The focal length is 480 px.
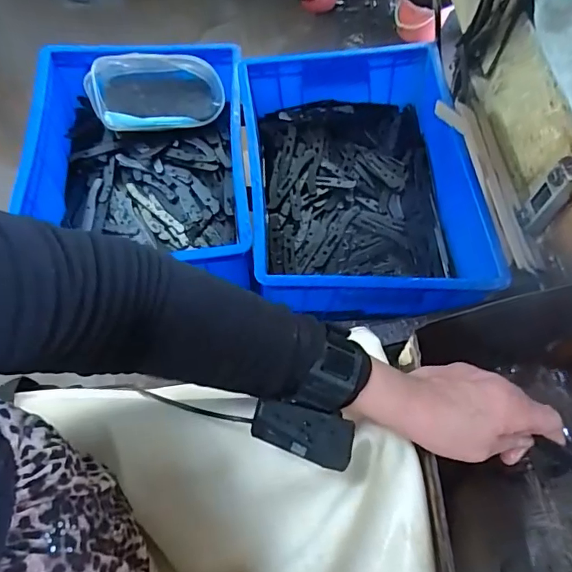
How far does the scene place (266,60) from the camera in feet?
2.398

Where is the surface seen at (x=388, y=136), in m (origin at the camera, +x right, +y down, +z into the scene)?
(0.169, -0.246, 0.782)

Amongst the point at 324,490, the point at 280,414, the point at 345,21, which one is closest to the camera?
the point at 280,414

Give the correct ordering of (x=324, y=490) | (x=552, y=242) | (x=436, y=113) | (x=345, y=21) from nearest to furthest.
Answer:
(x=324, y=490) → (x=552, y=242) → (x=436, y=113) → (x=345, y=21)

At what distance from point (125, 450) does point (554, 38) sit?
0.604 metres

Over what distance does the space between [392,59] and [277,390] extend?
1.964ft

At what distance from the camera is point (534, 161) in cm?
59.9

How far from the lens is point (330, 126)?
788 mm

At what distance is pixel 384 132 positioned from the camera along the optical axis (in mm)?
786

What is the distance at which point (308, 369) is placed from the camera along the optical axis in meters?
0.337

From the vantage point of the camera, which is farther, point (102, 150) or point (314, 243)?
point (102, 150)

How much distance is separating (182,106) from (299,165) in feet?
0.675

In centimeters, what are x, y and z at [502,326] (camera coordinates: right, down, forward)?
(26.8, 5.0, 58.7)

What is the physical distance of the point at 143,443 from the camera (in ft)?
1.206

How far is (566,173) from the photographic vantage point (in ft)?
1.674

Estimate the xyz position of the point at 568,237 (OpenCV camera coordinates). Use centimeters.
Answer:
(33.0, -5.6, 55.5)

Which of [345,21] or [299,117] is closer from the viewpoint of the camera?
[299,117]

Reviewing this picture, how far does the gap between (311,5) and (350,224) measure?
157.5 cm

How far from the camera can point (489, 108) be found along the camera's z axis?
0.690 metres

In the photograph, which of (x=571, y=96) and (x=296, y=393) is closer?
(x=296, y=393)

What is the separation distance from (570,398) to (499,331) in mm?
132

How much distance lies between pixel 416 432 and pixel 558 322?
301mm

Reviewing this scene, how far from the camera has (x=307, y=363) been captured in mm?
336
